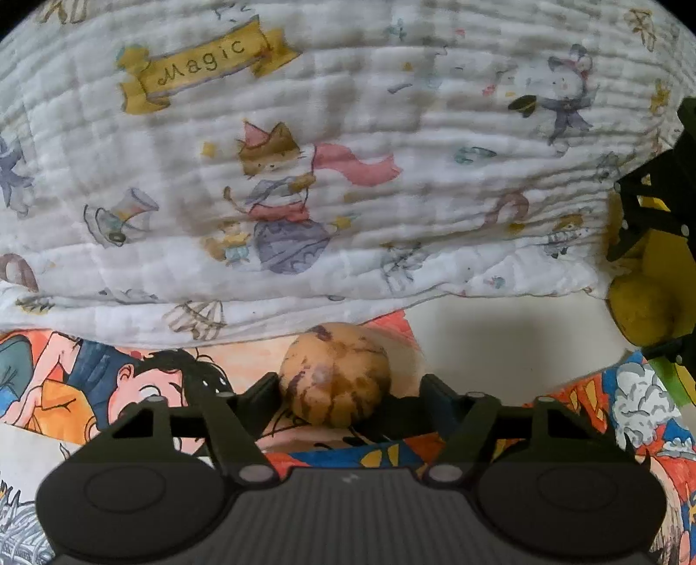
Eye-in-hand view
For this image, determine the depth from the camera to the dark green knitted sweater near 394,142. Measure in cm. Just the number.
no dark green knitted sweater in view
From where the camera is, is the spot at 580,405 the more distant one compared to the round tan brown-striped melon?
yes
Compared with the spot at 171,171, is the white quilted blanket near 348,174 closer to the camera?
no
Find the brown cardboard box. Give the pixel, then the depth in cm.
no brown cardboard box visible
